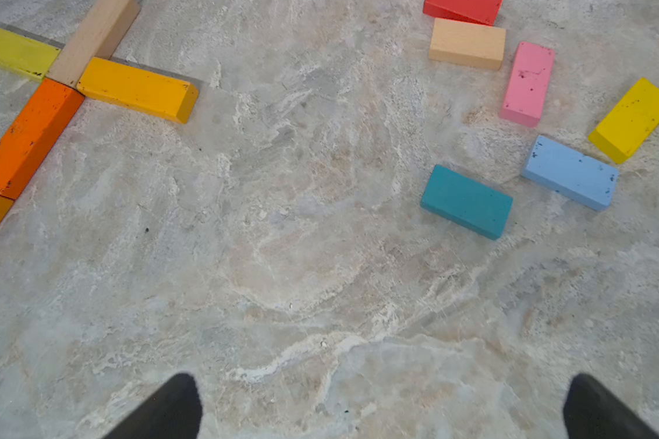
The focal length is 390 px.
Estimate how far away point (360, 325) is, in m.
0.27
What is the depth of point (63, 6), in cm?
35.5
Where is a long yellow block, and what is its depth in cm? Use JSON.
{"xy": [163, 96], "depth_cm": 30.7}
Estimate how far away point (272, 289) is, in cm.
27.5
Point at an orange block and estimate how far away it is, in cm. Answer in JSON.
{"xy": [4, 174], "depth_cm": 29.1}
